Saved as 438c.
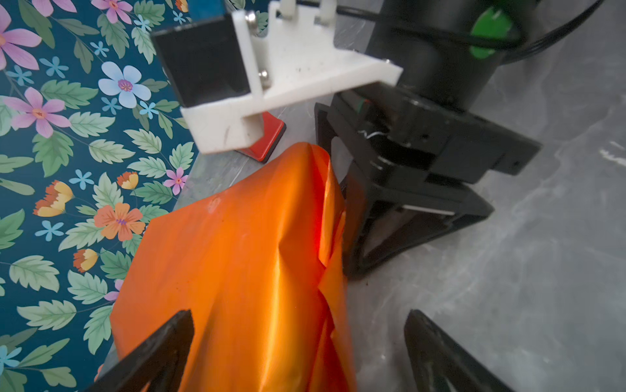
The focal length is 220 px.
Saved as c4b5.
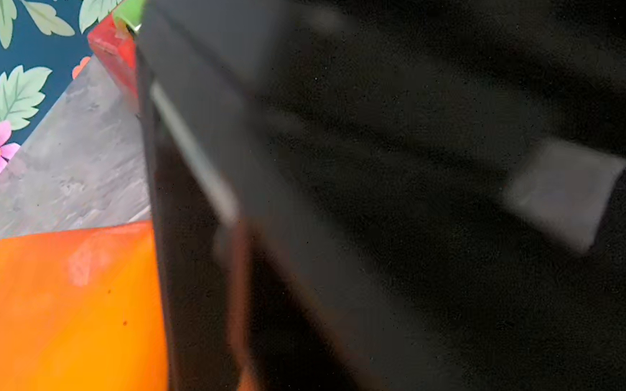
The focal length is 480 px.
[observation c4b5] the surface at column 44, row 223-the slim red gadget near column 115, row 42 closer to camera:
slim red gadget near column 115, row 42
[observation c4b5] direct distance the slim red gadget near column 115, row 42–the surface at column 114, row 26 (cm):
1.0
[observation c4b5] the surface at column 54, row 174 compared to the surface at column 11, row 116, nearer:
surface at column 54, row 174
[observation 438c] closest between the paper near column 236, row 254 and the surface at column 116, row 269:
paper near column 236, row 254
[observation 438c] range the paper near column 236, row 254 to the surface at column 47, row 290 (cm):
49.1
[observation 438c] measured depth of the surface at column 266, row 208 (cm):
12.4
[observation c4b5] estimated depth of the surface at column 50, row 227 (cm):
29.8
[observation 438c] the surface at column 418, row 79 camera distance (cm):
8.8
